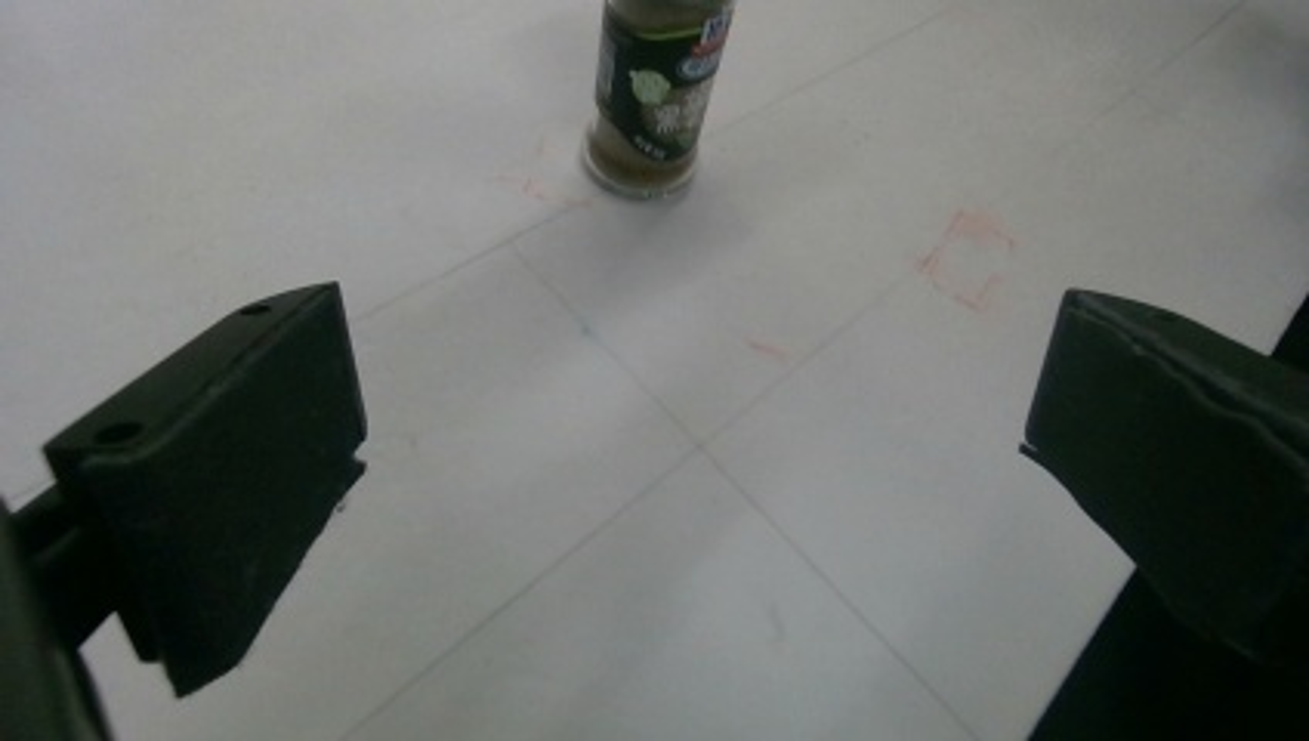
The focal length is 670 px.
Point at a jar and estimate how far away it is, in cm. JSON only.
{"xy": [665, 35], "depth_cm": 18.5}
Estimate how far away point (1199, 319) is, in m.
0.252
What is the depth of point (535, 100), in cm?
25.6
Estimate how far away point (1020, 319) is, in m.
0.237
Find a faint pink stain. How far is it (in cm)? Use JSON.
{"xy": [964, 260], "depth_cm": 24.8}
